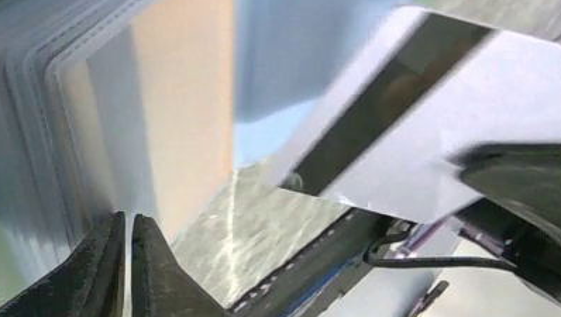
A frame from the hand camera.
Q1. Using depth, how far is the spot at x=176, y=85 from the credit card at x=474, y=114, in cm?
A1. 6.4 cm

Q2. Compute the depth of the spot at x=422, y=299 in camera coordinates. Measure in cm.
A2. 96.9 cm

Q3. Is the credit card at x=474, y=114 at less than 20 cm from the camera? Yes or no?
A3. Yes

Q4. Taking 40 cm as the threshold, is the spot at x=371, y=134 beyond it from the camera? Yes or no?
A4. No

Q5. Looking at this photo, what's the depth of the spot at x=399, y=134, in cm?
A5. 14.9 cm

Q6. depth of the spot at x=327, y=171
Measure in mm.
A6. 168 mm

